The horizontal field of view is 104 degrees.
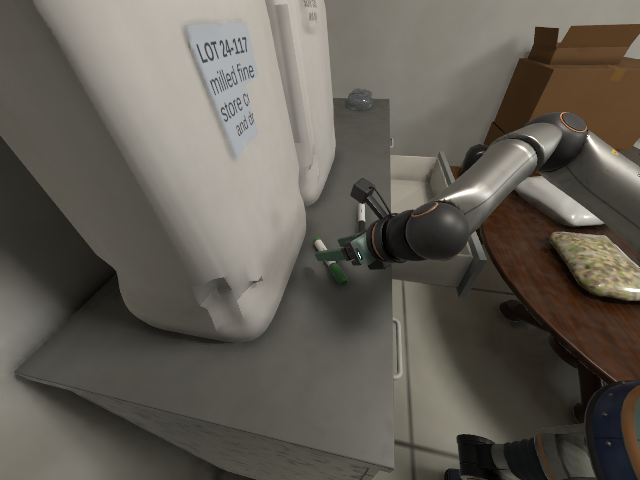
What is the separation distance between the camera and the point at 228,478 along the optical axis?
3.559ft

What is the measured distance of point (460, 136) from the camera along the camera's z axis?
2085 mm

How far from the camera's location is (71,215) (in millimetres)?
290

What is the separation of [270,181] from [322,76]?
44.1cm

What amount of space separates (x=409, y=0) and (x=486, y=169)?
6.558ft

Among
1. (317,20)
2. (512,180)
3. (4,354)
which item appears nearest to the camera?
(512,180)

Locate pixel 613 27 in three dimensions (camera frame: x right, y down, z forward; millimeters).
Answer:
(1485, -1075, 1273)

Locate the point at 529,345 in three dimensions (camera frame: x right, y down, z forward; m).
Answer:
(1.230, 0.619, 1.478)

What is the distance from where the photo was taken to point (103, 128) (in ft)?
0.621

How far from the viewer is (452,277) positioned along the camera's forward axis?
2.156 feet

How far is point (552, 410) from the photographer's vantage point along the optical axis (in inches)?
48.63

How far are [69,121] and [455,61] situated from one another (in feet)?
7.489

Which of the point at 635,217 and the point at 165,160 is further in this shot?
the point at 635,217

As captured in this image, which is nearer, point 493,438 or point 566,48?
point 493,438

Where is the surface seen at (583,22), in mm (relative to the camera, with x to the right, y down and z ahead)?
(1613, -1331, 1541)

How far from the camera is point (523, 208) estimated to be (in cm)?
126.5

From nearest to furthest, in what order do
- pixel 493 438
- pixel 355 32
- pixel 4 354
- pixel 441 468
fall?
pixel 4 354 < pixel 441 468 < pixel 493 438 < pixel 355 32

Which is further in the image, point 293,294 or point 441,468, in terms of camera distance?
point 441,468

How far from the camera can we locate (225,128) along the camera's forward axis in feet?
0.906

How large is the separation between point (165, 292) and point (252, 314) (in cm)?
12.0

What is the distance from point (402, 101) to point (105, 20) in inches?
87.62

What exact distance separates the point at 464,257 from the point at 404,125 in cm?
184.8

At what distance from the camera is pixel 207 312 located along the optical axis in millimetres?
354
